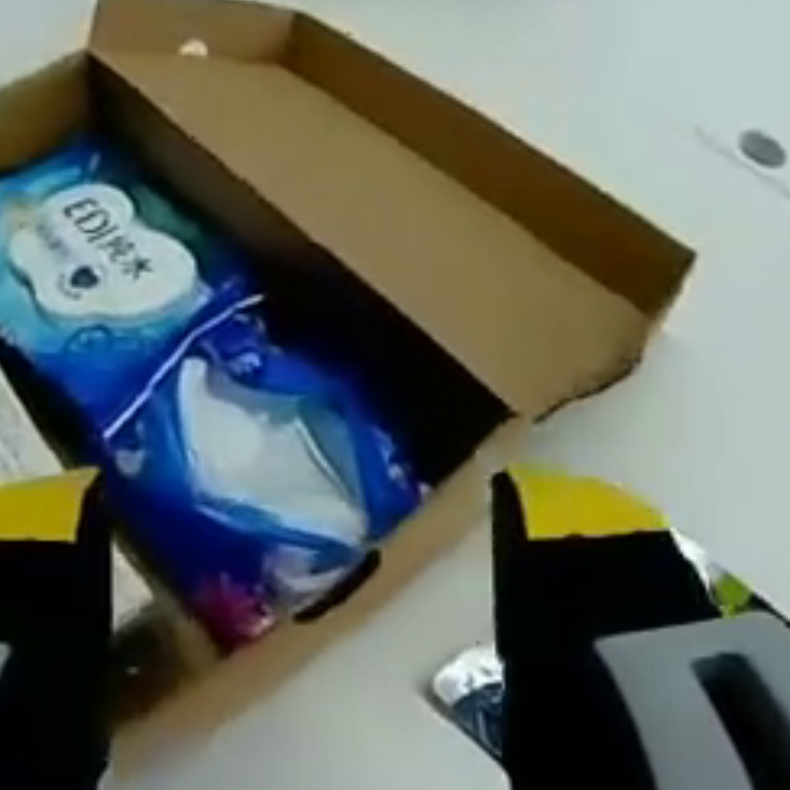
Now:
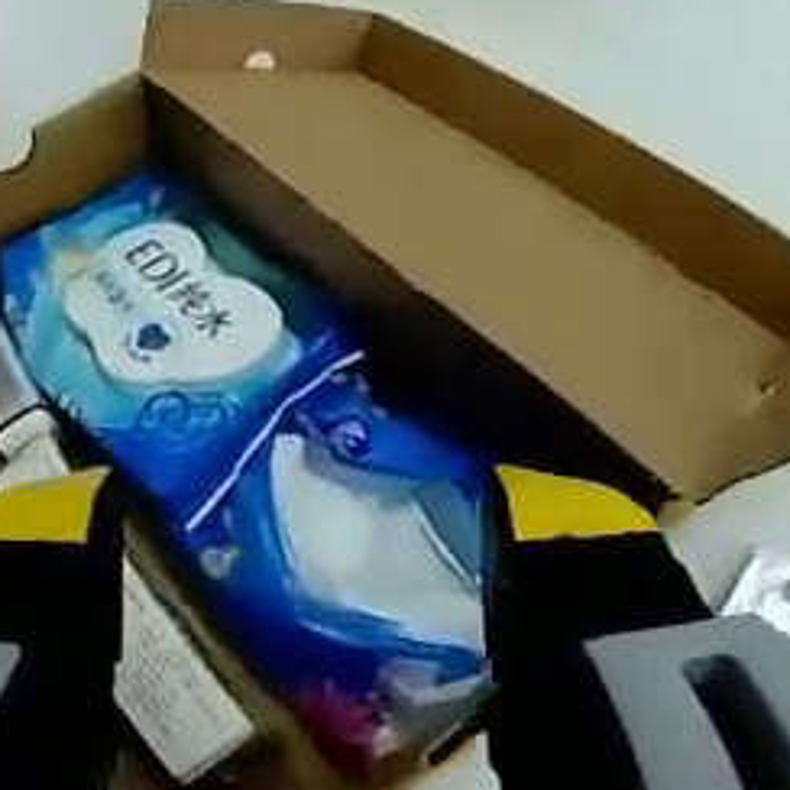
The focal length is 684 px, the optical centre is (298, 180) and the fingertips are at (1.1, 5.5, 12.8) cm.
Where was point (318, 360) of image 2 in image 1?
[223, 299]
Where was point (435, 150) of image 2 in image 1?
[344, 136]
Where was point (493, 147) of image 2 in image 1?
[397, 137]
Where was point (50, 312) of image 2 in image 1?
out of view
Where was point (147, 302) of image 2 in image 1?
[80, 250]
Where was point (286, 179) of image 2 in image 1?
[211, 151]
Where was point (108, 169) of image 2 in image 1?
[53, 135]
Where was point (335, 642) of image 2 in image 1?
[223, 526]
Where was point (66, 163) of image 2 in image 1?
[16, 127]
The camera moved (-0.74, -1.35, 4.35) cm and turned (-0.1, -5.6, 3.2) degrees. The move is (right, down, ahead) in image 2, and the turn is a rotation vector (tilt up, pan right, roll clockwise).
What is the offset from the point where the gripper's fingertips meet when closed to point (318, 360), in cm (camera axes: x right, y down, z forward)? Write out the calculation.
Match in image 1: (223, 299)
Lens distortion: small
Without the rotation = (223, 299) rotated by (0.1, 5.6, -3.2) degrees = (297, 299)
Disparity in y = 299 − 360 = -61 px
Pixels from centre = 299 − 180 = 119 px
Depth = (focal length × move down − pixels from centre × move ahead) / disparity = (684 × (-1.35) − 119 × 4.35) / (-61) = (-923.4 − 517.65) / (-61) = -1441.05 / (-61) = 23.6 cm
Right of the camera ≈ 0.7 cm
Down from the camera ≈ 6.4 cm
From the fingertips = (right, down, depth) − fingertips = (0.7, 6.4, 23.6) − (1.1, 5.5, 12.8) = (-0.4, 0.9, 10.8) cm
Between the fingers? no
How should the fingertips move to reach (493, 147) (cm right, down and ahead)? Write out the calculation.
Match in image 1: (397, 137)
Lens distortion: too large to triangulate
Depth by eye ≈ 34.8 cm
Right of the camera ≈ 10.2 cm
Down from the camera ≈ -1.7 cm
From the fingertips = (right, down, depth) − fingertips = (10.2, -1.7, 34.8) − (1.1, 5.5, 12.8) = (9.1, -7.2, 22.0) cm
Between the fingers? no
